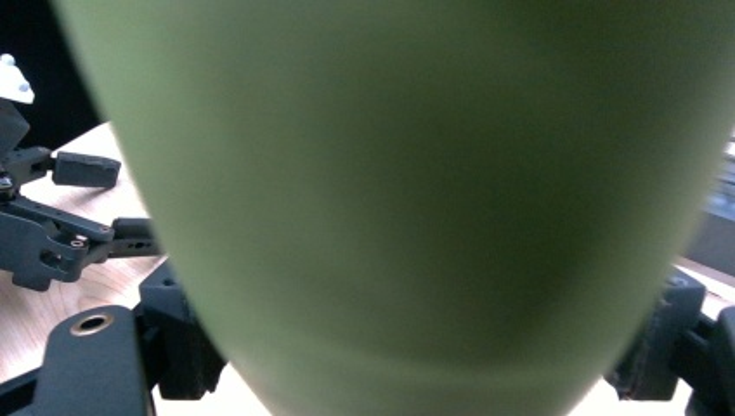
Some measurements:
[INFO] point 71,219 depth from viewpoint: 204 mm
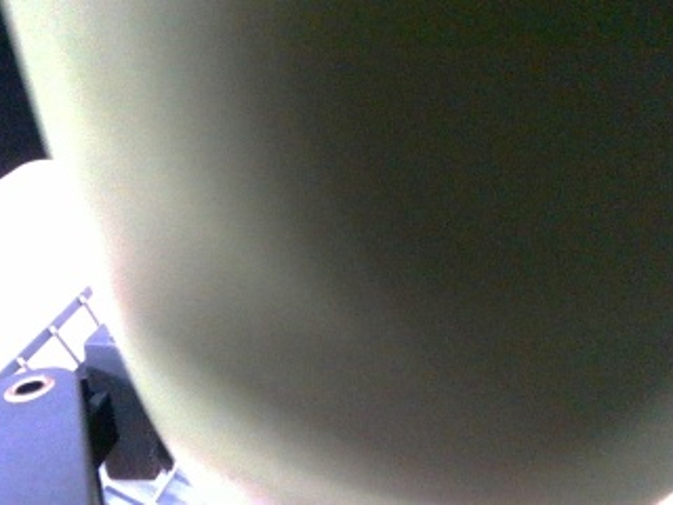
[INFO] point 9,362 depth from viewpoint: 207 mm
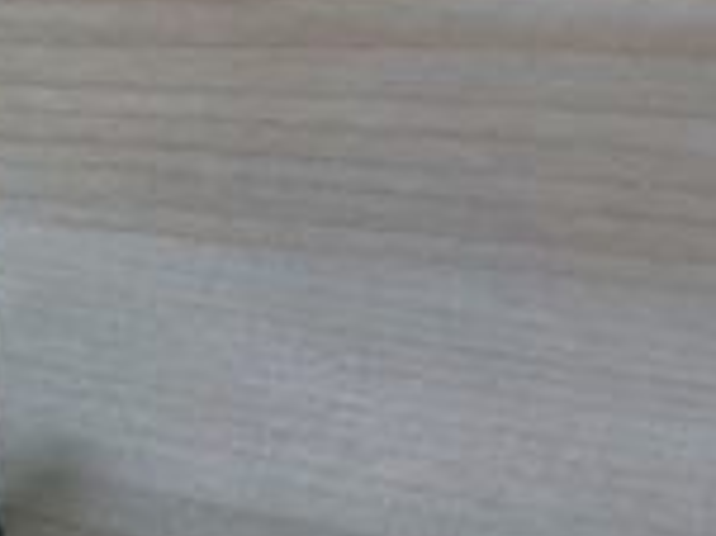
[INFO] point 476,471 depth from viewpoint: 101 mm
